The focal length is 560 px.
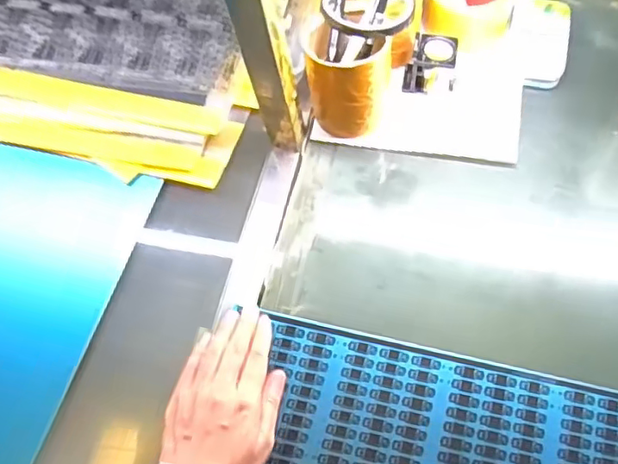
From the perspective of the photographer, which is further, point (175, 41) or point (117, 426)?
point (175, 41)

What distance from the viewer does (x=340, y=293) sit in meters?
0.518

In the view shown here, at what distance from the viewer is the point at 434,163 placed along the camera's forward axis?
0.565 metres

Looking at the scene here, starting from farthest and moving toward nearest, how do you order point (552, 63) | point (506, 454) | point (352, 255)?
point (552, 63)
point (352, 255)
point (506, 454)

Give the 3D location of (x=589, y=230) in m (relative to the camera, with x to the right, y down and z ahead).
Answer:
(0.269, -0.002, 0.508)

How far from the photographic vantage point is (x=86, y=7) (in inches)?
27.80

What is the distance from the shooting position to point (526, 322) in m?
0.484

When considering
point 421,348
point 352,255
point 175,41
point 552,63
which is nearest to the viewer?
point 421,348

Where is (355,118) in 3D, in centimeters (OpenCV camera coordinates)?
(4.7, -11.0, 55.7)

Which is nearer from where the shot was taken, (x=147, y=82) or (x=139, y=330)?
(x=139, y=330)

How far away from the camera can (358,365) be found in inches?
18.79

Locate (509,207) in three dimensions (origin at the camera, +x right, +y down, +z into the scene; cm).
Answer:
(19.6, -2.4, 52.9)

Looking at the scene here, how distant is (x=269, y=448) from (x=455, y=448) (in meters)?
0.148

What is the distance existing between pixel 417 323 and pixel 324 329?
0.085 metres

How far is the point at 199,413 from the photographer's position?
43.2 centimetres

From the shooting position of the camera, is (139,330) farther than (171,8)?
No

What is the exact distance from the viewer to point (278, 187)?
0.579 metres

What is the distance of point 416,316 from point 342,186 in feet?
0.501

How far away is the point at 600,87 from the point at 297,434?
1.558 feet

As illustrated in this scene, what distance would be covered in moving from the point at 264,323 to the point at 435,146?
9.93 inches

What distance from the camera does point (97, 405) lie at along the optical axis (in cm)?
52.2

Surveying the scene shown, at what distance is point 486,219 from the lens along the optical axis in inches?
20.74

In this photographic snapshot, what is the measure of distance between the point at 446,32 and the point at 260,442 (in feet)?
1.530
